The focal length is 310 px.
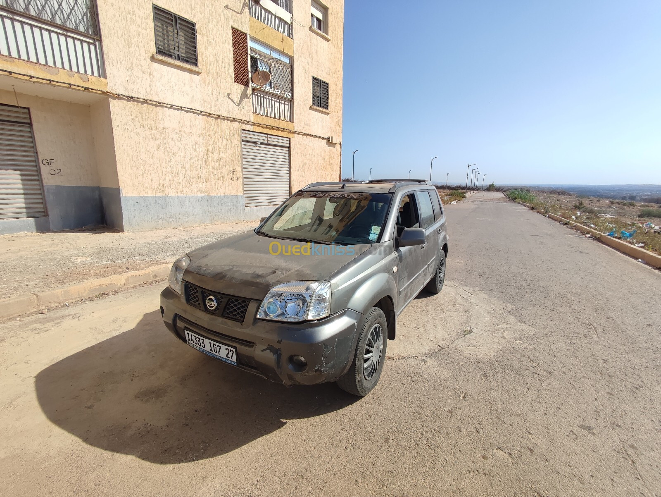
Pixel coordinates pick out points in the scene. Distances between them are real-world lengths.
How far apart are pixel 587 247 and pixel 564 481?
943 cm

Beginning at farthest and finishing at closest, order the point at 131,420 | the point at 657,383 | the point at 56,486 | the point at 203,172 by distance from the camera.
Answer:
1. the point at 203,172
2. the point at 657,383
3. the point at 131,420
4. the point at 56,486

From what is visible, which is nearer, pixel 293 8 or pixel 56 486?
pixel 56 486

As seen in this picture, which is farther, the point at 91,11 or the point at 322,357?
the point at 91,11

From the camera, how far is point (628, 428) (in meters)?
2.23

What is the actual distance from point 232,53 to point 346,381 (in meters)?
11.9

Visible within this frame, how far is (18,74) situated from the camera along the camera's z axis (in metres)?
6.51

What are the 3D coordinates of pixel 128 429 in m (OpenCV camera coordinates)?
(-1.38, 1.24, 2.13)

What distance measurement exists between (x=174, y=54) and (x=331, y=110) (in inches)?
303

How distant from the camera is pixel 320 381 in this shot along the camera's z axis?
6.73 feet

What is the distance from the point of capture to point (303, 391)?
2.60 meters

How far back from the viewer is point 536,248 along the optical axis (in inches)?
339

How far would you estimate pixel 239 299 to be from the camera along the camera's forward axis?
2.20 m

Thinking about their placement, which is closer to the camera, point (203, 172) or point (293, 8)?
point (203, 172)

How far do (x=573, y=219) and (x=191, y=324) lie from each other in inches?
741

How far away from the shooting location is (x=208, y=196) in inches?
412

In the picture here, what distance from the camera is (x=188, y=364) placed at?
9.50ft

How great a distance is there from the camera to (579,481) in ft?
6.00

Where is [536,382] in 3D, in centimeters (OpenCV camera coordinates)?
(181, 118, 275)

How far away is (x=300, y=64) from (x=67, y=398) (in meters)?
13.9

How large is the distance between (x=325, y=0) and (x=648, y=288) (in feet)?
51.0

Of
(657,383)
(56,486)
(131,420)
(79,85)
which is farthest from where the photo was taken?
(79,85)

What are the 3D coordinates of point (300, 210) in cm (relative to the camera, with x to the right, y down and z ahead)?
(-36, -46, 371)
